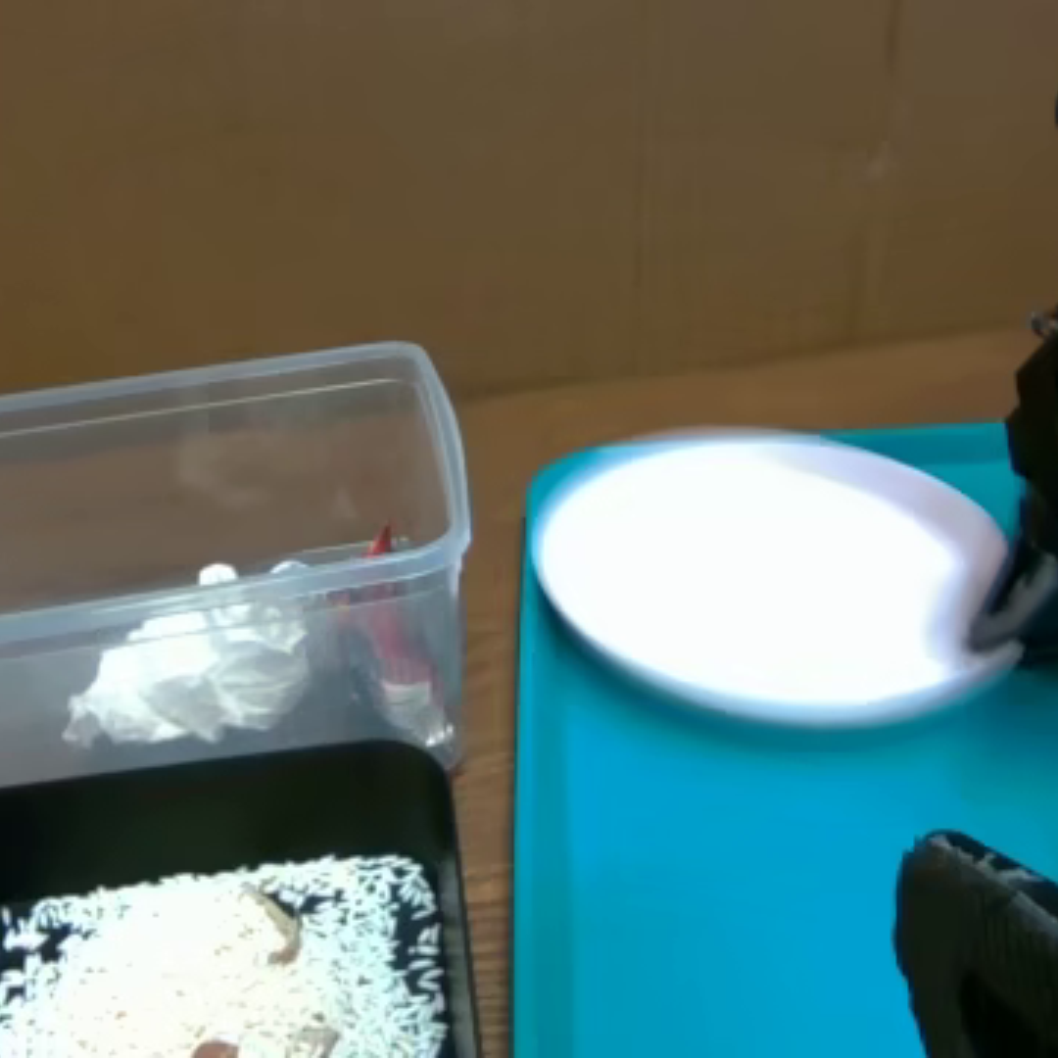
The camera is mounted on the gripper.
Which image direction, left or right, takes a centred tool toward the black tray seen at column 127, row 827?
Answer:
left
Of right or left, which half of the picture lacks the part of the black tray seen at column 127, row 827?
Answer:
right
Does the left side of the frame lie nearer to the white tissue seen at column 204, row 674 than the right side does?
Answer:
yes
